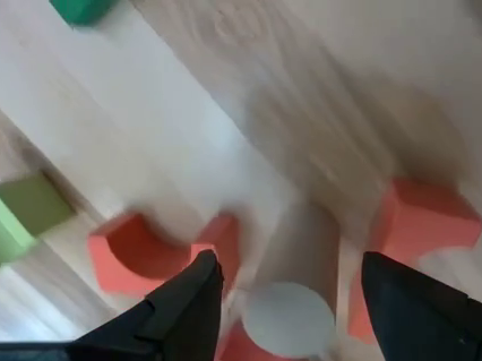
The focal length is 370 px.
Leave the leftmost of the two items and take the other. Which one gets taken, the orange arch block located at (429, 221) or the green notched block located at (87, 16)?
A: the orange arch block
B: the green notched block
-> A
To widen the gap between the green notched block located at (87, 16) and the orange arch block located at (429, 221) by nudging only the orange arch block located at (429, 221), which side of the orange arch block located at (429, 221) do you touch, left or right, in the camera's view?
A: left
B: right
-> A
